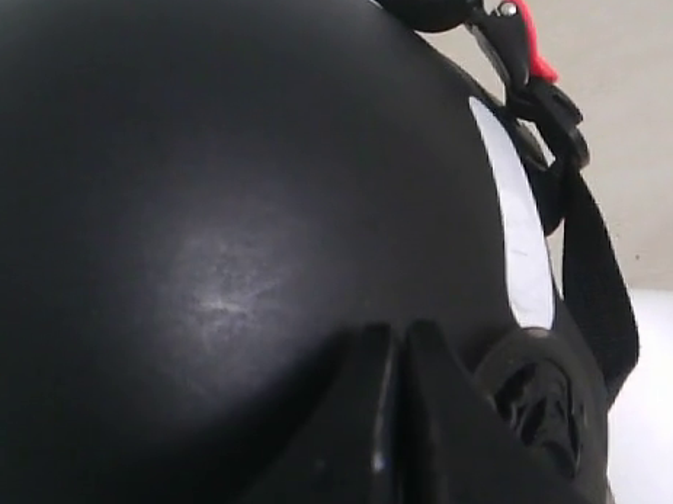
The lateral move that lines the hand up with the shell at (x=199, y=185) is 0.030 m left.
